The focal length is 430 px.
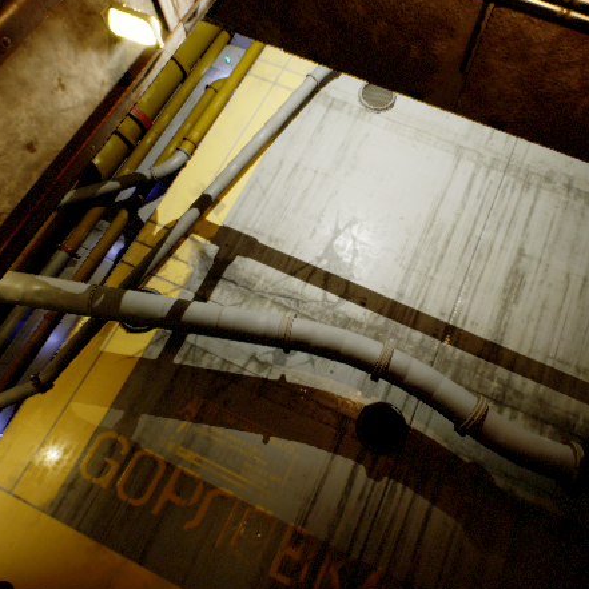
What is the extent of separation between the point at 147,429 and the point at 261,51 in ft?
26.4

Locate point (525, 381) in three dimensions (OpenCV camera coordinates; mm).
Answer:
(4000, 1493, 7016)

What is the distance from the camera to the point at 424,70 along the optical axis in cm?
408

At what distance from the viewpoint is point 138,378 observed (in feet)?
24.8

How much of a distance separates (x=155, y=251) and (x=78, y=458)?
3.58 metres

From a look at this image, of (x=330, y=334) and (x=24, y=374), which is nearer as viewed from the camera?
(x=330, y=334)

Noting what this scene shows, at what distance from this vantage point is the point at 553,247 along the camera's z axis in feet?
25.5

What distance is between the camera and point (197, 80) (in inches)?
387

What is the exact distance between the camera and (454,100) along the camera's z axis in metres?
4.21

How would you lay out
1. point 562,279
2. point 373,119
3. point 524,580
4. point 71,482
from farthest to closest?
point 373,119 > point 562,279 > point 71,482 > point 524,580

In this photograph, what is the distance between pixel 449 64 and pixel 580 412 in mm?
6072

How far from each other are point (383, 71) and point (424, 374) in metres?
3.95

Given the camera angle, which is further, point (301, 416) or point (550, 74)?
point (301, 416)

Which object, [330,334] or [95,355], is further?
[95,355]

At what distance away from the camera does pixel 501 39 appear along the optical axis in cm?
345

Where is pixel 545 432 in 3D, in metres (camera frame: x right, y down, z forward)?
(4.19, 2.28, 6.73)

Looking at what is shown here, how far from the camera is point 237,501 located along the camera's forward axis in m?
6.79

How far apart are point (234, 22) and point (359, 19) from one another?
1.54 meters

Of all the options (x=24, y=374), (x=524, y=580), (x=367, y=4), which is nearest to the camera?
(x=367, y=4)

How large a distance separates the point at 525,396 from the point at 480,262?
2527 millimetres

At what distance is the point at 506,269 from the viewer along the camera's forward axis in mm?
7703

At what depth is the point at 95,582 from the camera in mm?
6596

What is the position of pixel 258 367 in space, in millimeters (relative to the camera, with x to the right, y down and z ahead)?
(-588, 1260, 7457)
